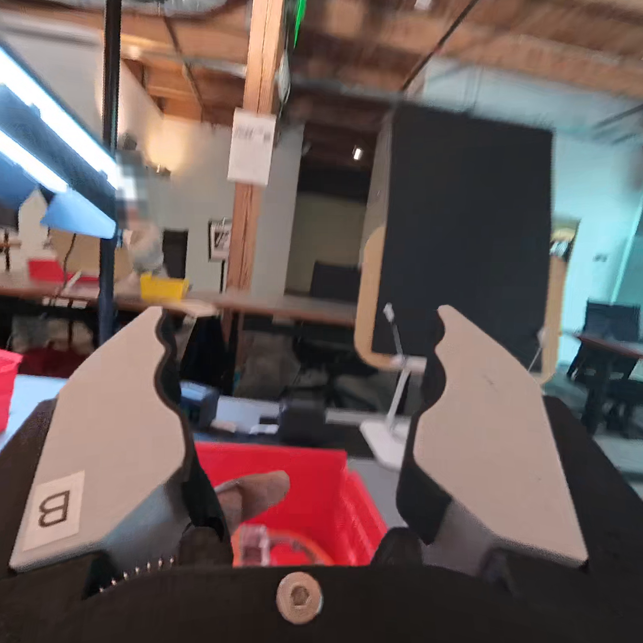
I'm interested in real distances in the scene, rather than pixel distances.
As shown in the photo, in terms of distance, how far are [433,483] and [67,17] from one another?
5.76 metres

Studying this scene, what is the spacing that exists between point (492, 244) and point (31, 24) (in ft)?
17.79

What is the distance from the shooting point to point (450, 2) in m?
3.67

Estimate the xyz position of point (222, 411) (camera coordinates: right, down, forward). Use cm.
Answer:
(-18.6, 16.9, 70.1)

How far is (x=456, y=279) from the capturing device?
642 mm

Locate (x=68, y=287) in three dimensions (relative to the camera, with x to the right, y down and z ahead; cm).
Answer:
(-119.3, -15.2, 176.2)

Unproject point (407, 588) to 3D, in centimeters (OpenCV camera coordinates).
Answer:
(1.1, 3.5, 5.0)

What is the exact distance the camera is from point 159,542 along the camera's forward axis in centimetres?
6.5

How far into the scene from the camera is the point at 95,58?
163.50 inches

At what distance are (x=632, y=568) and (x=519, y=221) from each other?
707 mm

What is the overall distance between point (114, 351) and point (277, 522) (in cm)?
34.5

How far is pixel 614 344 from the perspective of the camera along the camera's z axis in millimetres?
2408

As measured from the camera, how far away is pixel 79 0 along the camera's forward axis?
2.83 meters

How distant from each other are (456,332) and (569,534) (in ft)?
0.18

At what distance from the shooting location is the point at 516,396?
0.288 feet

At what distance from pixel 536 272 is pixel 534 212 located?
10.4cm

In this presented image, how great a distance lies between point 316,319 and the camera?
183.6 centimetres

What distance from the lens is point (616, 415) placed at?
2847 mm
